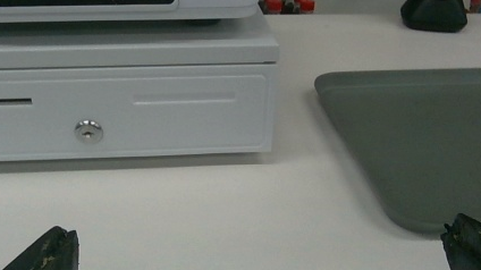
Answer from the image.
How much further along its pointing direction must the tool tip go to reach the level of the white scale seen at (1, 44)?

26.1 cm

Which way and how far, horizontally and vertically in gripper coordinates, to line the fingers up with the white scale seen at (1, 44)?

left by 16.9 cm and down by 5.0 cm

